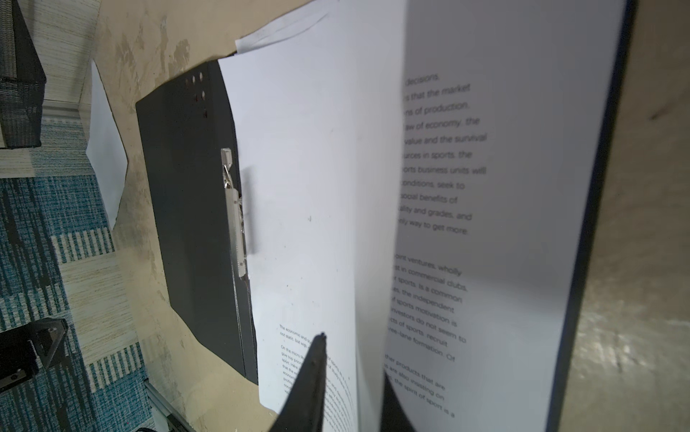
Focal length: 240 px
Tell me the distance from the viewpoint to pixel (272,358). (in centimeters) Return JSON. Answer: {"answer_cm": 23.5}
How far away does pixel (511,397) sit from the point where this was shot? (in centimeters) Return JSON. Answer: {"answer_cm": 11.6}
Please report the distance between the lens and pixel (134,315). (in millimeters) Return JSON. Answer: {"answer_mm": 635}
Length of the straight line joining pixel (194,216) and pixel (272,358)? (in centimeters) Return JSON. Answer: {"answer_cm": 17.4}
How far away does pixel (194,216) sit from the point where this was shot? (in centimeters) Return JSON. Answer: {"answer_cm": 28.9}
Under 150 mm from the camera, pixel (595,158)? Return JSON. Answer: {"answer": true}
